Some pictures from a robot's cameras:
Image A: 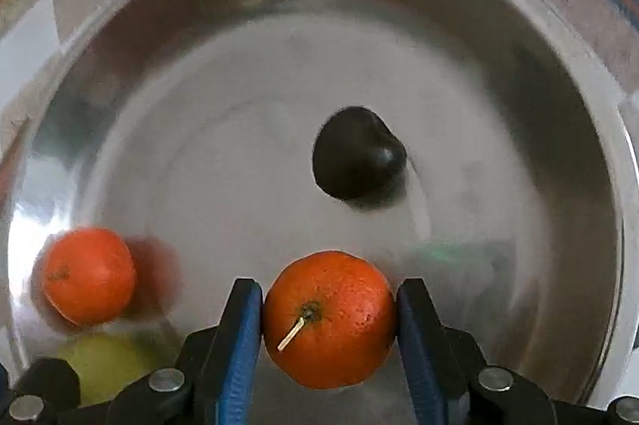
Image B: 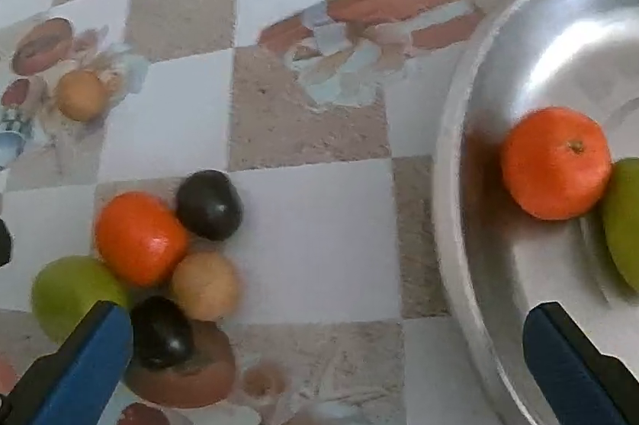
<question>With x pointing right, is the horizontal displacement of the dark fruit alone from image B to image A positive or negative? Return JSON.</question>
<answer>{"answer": "positive"}</answer>
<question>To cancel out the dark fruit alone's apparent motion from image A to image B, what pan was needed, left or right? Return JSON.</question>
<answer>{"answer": "left"}</answer>
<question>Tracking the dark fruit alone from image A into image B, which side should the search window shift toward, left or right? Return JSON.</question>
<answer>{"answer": "left"}</answer>
